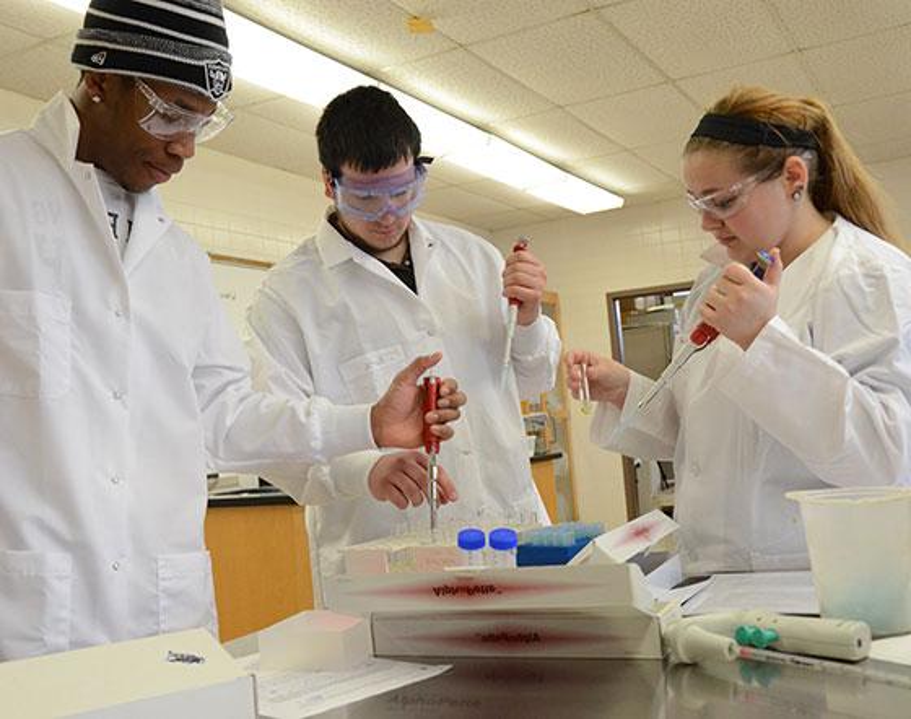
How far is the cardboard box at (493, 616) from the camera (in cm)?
99.4
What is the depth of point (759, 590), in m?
1.122
